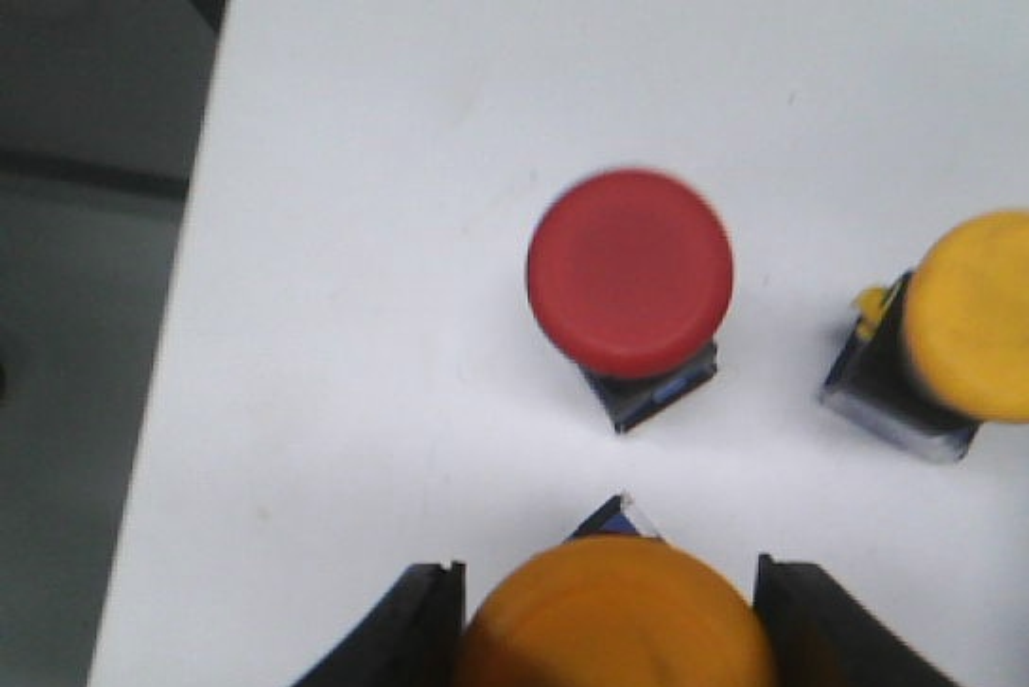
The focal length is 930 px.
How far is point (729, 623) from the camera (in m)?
0.105
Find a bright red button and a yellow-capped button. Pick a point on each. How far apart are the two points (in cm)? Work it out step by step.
Bright red button: pixel (628, 269), depth ≈ 17.1 cm
Yellow-capped button: pixel (1014, 313), depth ≈ 16.8 cm
Gap across the image ≈ 7.0 cm
Depth gap = 17.1 − 16.8 = 0.3 cm
Total distance = √(gap across the image² + depth gap²) = √(7.0² + 0.3²) = 7.0 cm
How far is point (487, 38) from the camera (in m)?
0.258
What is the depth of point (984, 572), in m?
0.235
